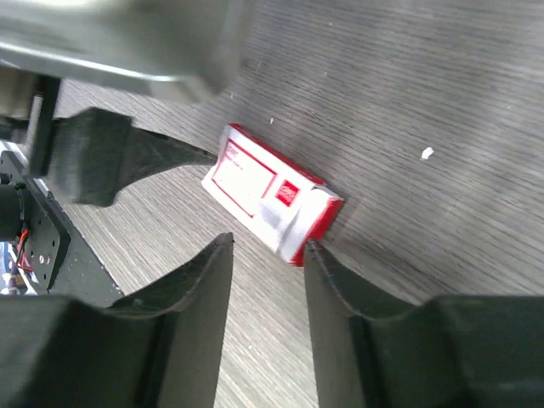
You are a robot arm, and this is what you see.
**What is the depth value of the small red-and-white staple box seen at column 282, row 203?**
about 158 millimeters

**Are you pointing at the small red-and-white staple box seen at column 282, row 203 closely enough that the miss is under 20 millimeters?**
yep

